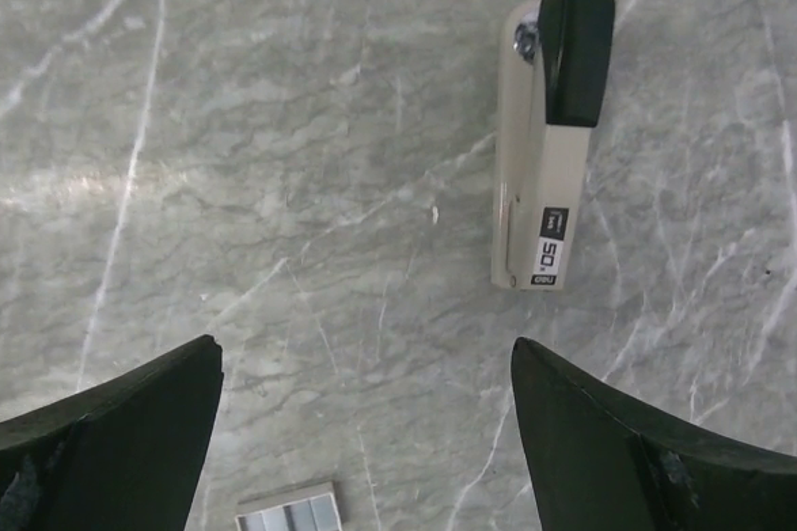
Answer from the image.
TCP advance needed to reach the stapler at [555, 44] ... 152 millimeters
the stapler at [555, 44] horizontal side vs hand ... Right
